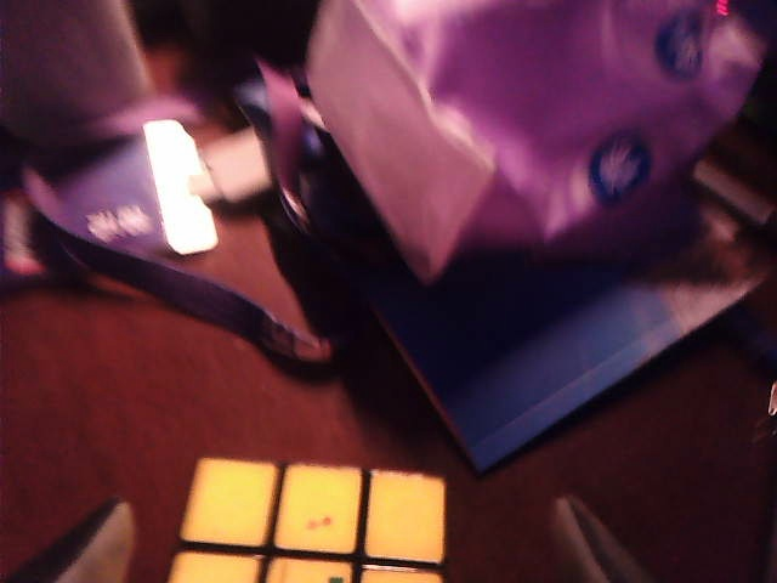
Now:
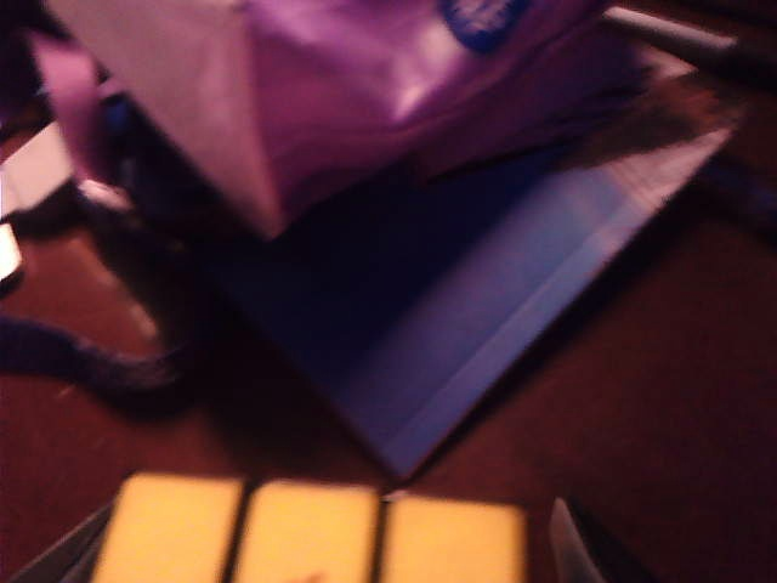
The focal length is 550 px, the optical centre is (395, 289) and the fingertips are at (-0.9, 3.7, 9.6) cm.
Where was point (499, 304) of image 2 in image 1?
[569, 369]
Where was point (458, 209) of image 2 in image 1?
[551, 292]
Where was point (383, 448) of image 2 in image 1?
[470, 449]
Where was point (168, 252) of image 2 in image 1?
[333, 263]
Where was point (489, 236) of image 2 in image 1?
[570, 318]
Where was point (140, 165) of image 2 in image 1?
[319, 184]
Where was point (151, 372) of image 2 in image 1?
[314, 349]
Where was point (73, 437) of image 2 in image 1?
[245, 381]
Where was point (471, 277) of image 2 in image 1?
[552, 345]
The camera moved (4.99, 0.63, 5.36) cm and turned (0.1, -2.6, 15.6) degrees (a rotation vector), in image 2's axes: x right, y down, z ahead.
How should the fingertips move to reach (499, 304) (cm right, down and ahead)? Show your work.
In image 1: (569, 369)
Lens distortion: small
With the camera's turn undone = (569, 369) rotated by (-0.1, 2.6, -15.6) degrees = (612, 317)
Disparity in x = 612 − 499 = 113 px
Pixels from centre = 612 − 395 = 217 px
Depth = (focal length × move right − pixels from centre × move ahead) / disparity = (550 × 4.99 − 217 × 5.36) / 113 = (2744.5 − 1163.12) / 113 = 1581.38 / 113 = 14.0 cm
Right of the camera = (x − centre x) × depth / focal length = (499 − 395) × 14.0 / 550 = 2.6 cm
Down from the camera = (y − centre y) × depth / focal length = (304 − 289) × 14.0 / 550 = 0.4 cm
Offset = (right, down, depth) − fingertips = (2.6, 0.4, 14.0) − (-0.9, 3.7, 9.6) = (3.5, -3.3, 4.4) cm
Is that point where the fingertips would close? no
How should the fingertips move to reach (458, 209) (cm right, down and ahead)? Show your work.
In image 1: (551, 292)
Lens distortion: small
With the camera's turn undone = (551, 292) rotated by (-0.1, 2.6, -15.6) degrees = (573, 247)
Disparity in x = 573 − 458 = 115 px
Pixels from centre = 573 − 395 = 178 px
Depth = (focal length × move right − pixels from centre × move ahead) / disparity = (550 × 4.99 − 178 × 5.36) / 115 = (2744.5 − 954.08) / 115 = 1790.42 / 115 = 15.6 cm
Right of the camera = (x − centre x) × depth / focal length = (458 − 395) × 15.6 / 550 = 1.8 cm
Down from the camera = (y − centre y) × depth / focal length = (209 − 289) × 15.6 / 550 = -2.3 cm
Offset = (right, down, depth) − fingertips = (1.8, -2.3, 15.6) − (-0.9, 3.7, 9.6) = (2.7, -6.0, 6.0) cm
Is that point where the fingertips would close? no
